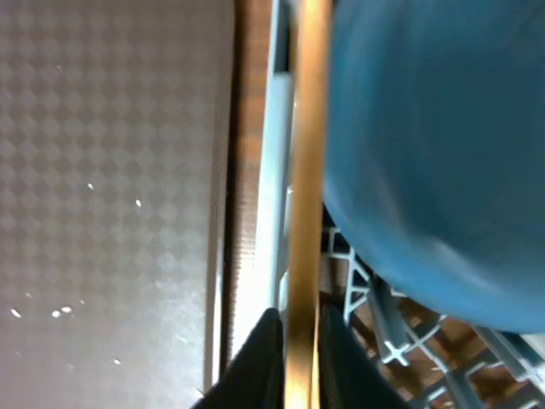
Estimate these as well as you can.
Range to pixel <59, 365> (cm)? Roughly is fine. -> Maybe 29 centimeters.
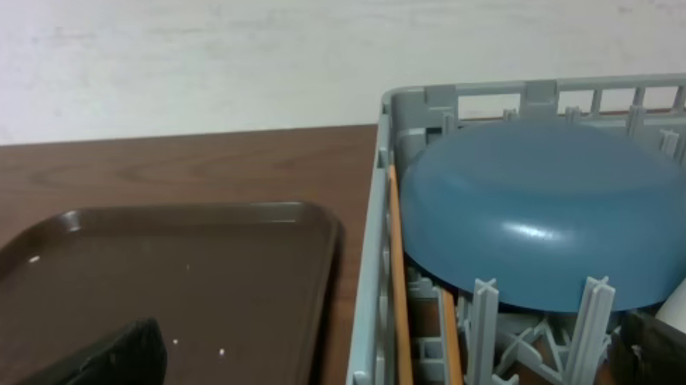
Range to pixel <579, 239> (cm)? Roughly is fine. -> Maybe 22 centimeters.
